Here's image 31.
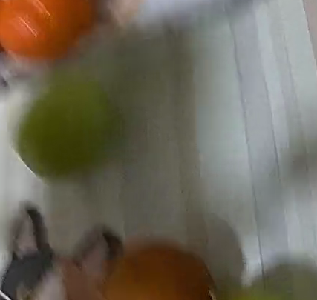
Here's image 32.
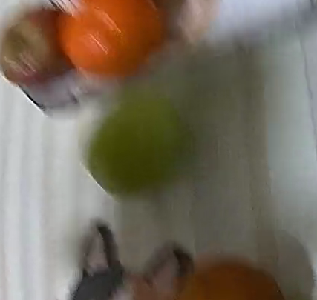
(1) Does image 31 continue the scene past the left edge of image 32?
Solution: no
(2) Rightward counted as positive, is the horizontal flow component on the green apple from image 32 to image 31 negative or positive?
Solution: negative
